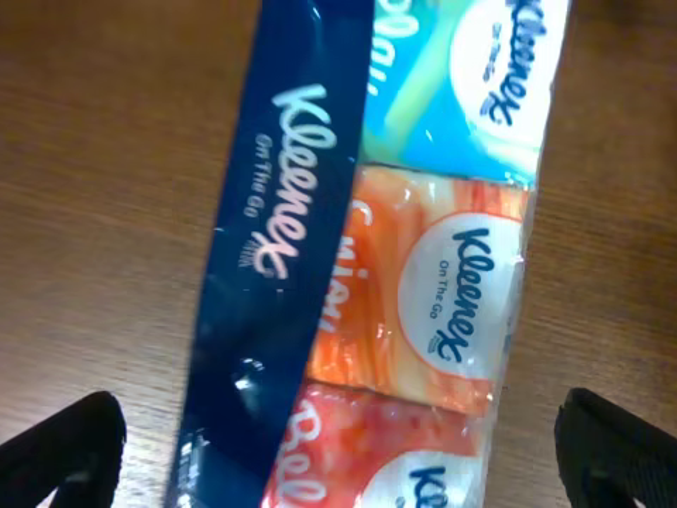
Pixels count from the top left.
point (279, 130) distance to camera: 10.7cm
point (505, 409) → point (600, 342) length: 3.8cm
camera depth of point (505, 409): 15.0cm
point (488, 302) to point (126, 299) straight line: 13.5cm
farther target (point (154, 240), point (244, 246)): point (154, 240)
point (600, 342) range from camera: 14.6cm
camera distance difference point (126, 299) vs point (488, 302): 7.4cm
